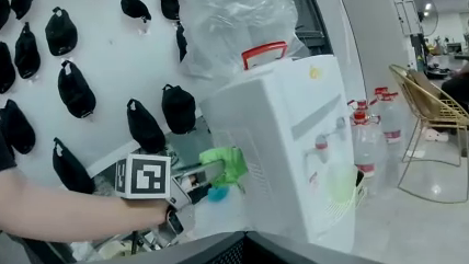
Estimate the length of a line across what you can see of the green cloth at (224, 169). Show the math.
True span ≈ 8.7 cm
Edge pixels: (217, 147), (230, 185)
Apparent span = √((230 − 217)² + (185 − 147)²) = 40 px
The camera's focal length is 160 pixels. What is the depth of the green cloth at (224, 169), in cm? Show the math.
Depth = focal length × true span / apparent span = 160 × 8.7 / 40 = 34.8 cm
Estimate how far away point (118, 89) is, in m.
0.623
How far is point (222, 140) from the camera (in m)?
0.445
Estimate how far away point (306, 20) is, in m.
1.252
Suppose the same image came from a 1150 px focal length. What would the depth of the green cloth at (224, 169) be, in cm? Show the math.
Depth = focal length × true span / apparent span = 1150 × 8.7 / 40 = 250.1 cm
